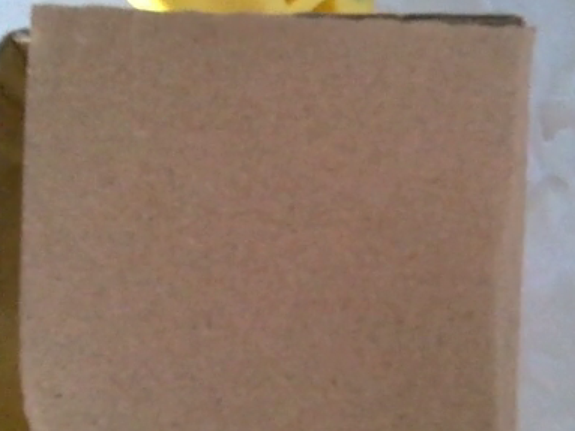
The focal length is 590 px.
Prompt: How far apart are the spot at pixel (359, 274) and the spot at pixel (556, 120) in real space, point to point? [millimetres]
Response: About 189 mm apart.

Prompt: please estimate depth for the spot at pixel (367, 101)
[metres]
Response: Approximately 0.050 m.

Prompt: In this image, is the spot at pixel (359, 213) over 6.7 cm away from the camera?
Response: no

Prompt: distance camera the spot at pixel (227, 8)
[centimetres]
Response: I'd estimate 10.7 cm.

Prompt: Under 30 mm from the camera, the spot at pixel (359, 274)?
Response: no

